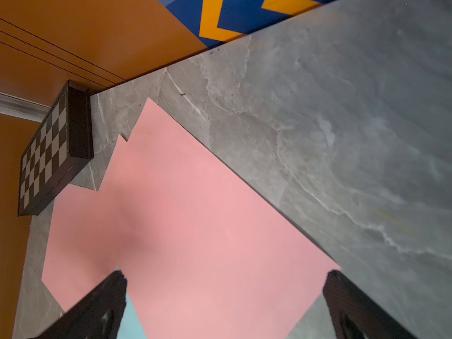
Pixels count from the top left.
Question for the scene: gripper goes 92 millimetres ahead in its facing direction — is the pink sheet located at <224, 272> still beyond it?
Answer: No
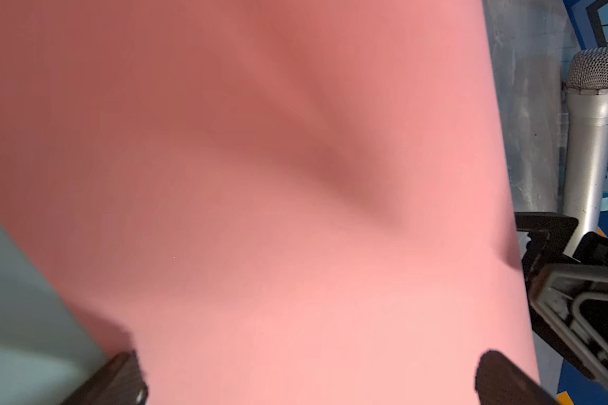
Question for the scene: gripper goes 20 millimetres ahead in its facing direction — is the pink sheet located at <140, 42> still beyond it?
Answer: Yes
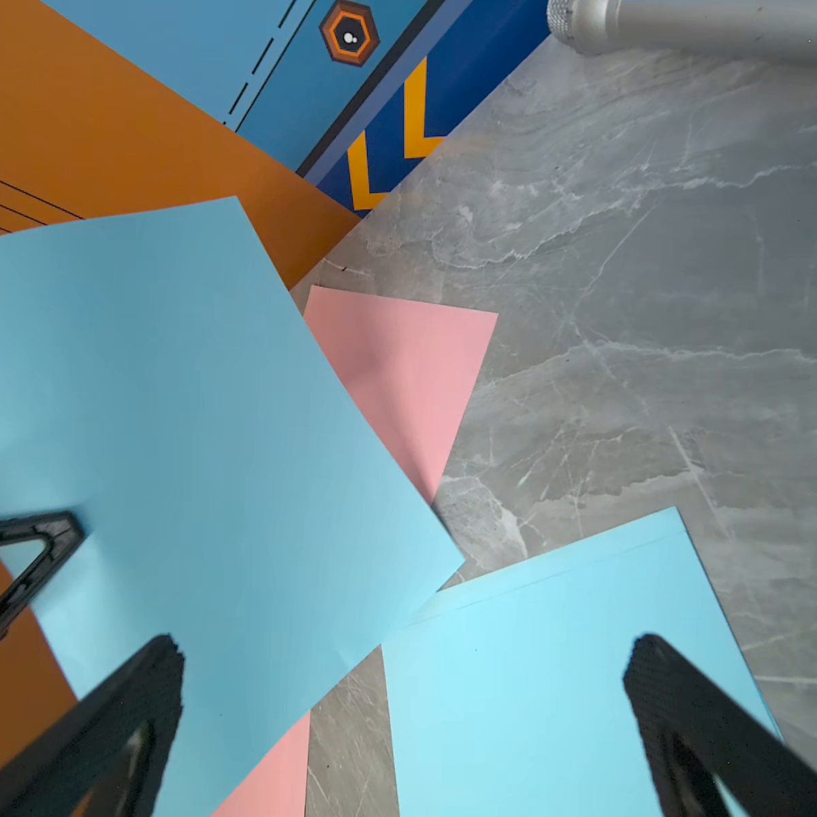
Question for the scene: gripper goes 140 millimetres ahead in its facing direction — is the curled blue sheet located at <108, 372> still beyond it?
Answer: Yes
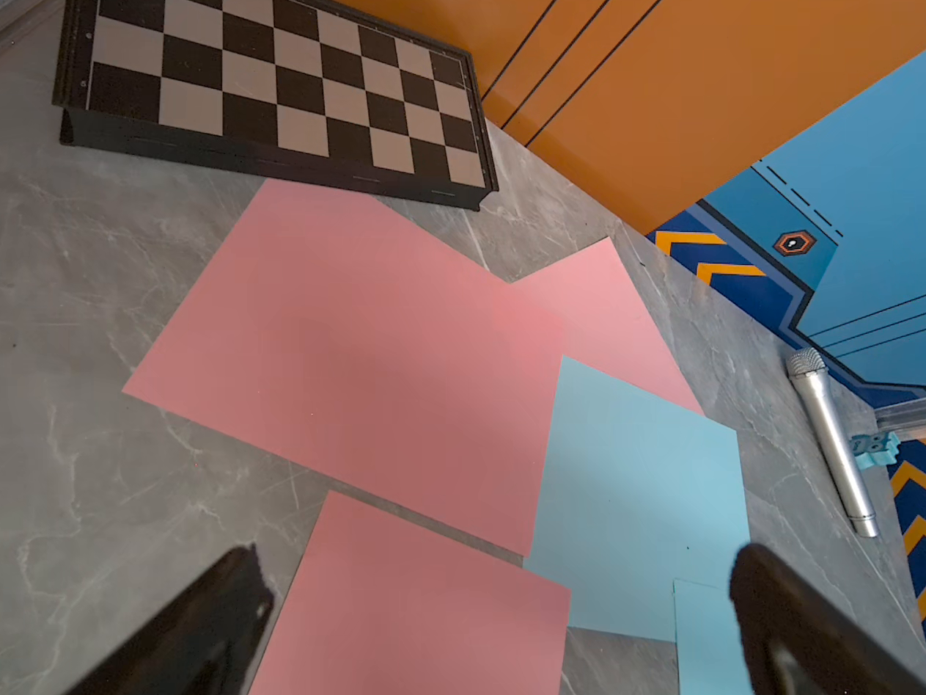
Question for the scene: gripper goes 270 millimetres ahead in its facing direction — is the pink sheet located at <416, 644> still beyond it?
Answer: No
